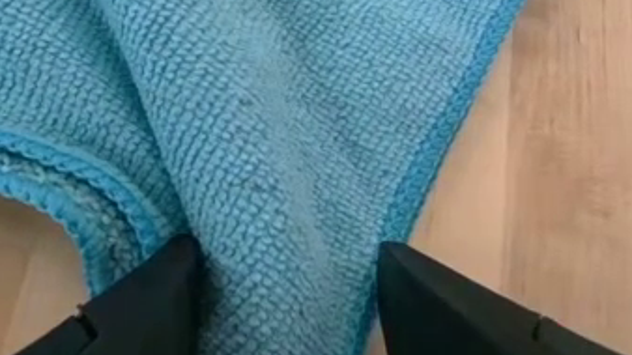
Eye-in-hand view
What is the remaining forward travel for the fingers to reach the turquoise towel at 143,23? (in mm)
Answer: 10 millimetres
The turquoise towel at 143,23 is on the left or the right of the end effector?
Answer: Left
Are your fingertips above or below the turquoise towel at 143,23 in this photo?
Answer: Below
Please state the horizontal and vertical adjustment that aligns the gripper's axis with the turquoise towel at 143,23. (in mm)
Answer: 26 millimetres to the left, 42 millimetres up
